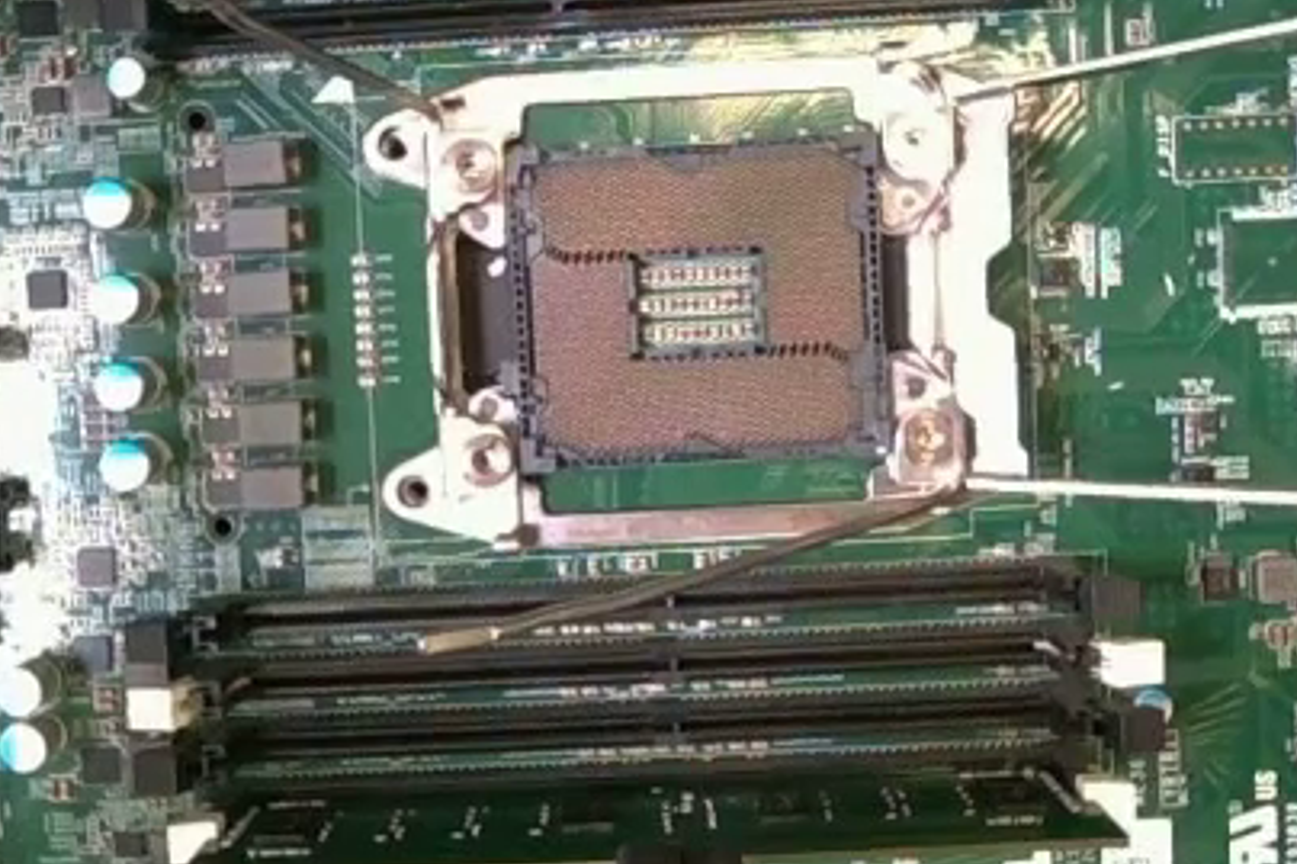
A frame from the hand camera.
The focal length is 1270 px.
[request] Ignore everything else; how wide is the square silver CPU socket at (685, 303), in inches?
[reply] 3.4 in
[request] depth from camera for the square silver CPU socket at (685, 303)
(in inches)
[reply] 8.0 in
